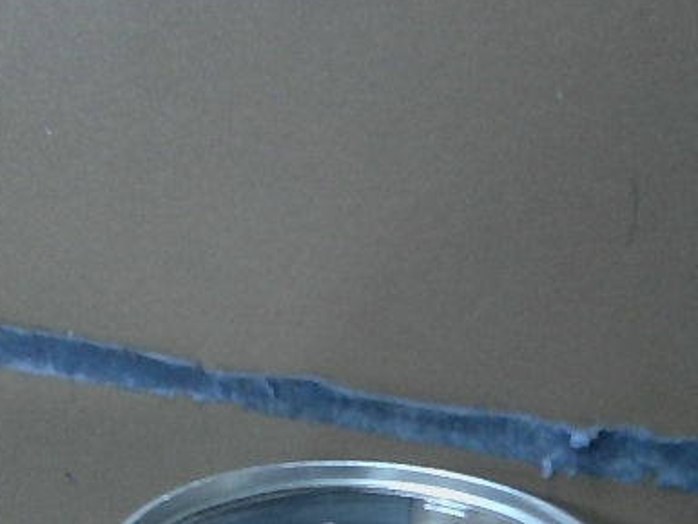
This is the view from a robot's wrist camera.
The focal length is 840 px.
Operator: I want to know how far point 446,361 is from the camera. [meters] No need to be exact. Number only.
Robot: 0.15
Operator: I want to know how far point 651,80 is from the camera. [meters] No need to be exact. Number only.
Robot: 0.14
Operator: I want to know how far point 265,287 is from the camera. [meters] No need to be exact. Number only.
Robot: 0.16
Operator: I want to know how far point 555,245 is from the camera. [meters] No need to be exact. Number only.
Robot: 0.15
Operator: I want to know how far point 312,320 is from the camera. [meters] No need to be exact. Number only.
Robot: 0.16
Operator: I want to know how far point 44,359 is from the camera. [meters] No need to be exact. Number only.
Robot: 0.17
